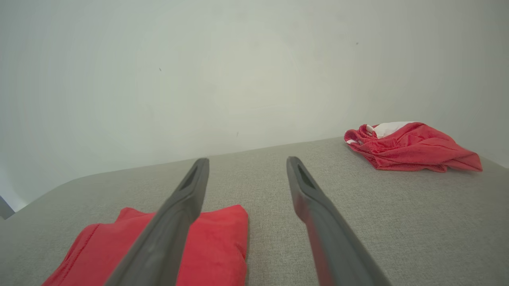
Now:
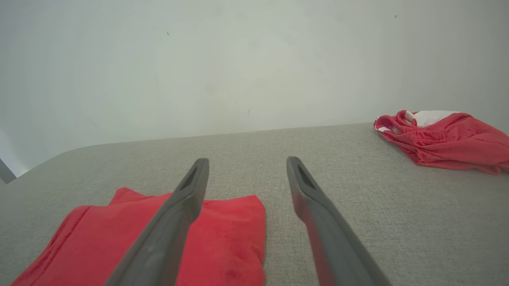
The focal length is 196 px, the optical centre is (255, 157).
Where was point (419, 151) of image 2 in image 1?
[376, 158]
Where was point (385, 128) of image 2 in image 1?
[351, 141]
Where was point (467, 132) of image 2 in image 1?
[416, 139]
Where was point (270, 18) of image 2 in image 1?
[249, 53]
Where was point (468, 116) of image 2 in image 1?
[422, 125]
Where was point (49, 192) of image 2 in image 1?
[57, 218]
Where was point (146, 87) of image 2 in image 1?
[141, 118]
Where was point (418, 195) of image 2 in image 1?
[376, 194]
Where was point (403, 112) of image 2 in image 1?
[364, 126]
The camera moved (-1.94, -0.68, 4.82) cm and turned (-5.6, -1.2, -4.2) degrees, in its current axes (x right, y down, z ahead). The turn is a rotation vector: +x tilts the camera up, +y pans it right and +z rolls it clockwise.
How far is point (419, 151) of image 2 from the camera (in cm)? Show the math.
Match in image 1: (376, 158)
Lens distortion: small
Corrected for the turn = (376, 158) rotated by (5.6, 1.2, 4.2) degrees = (382, 148)
Disparity in x = 382 − 419 = -37 px
Pixels from centre = 382 − 255 = 127 px
Depth = (focal length × move right − pixels from centre × move ahead) ÷ disparity = (196 × (-1.94) − 127 × 4.82) ÷ (-37) = (-380.24 − 612.14) ÷ (-37) = -992.38 ÷ (-37) = 26.8 cm
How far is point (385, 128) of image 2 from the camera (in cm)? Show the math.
Match in image 1: (351, 141)
Lens distortion: small
Corrected for the turn = (351, 141) rotated by (5.6, 1.2, 4.2) degrees = (359, 129)
Disparity in x = 359 − 385 = -26 px
Pixels from centre = 359 − 255 = 104 px
Depth = (focal length × move right − pixels from centre × move ahead) ÷ disparity = (196 × (-1.94) − 104 × 4.82) ÷ (-26) = (-380.24 − 501.28) ÷ (-26) = -881.52 ÷ (-26) = 33.9 cm
